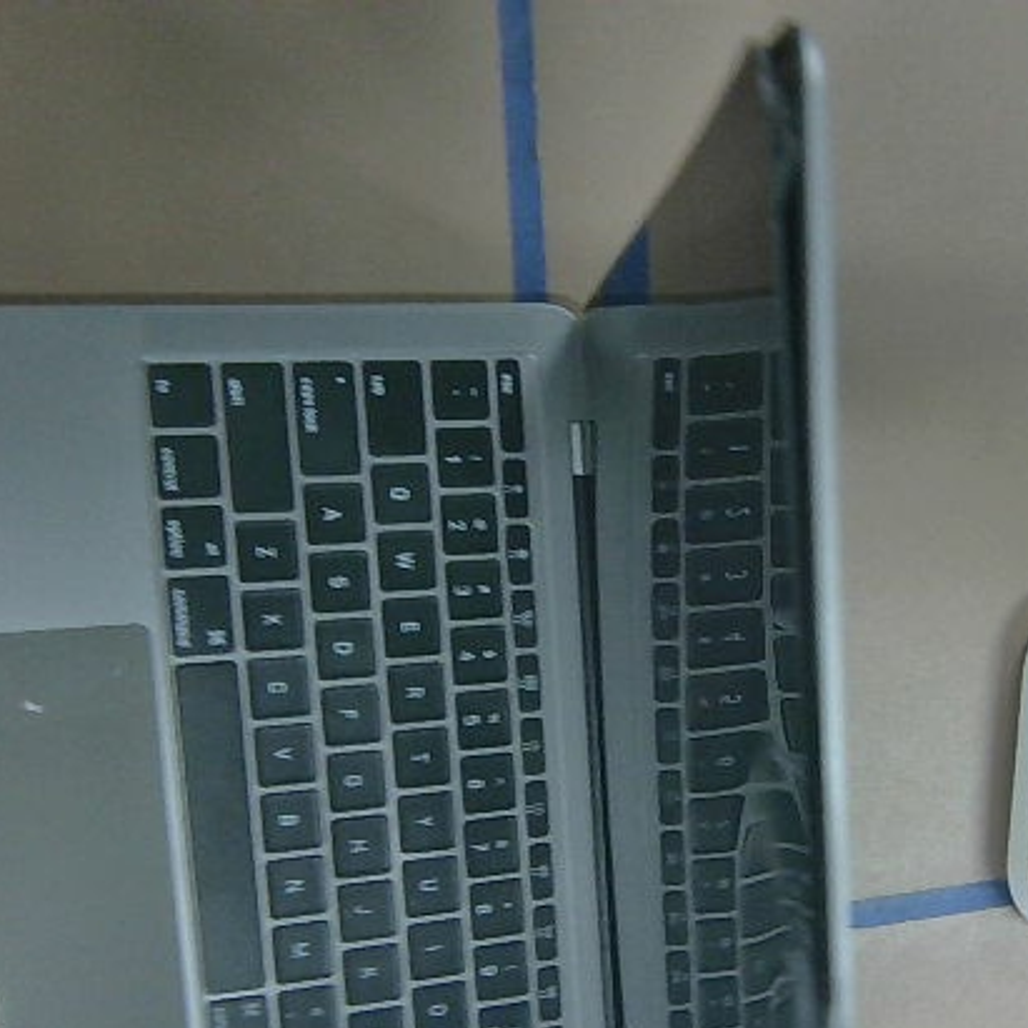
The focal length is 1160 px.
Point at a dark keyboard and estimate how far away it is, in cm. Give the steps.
Position in the image: (346, 506)
Edges: (188, 791), (545, 769)
Size in the image = sqrt((545 - 188)^2 + (791 - 769)^2) = 358 px
Actual size: about 10.1 cm
Depth = focal length * actual size / size in the image = 1160 * 10.1 / 358 = 32.7 cm
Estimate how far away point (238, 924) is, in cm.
33.2
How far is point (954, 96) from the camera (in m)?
0.374
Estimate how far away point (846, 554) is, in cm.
37.6
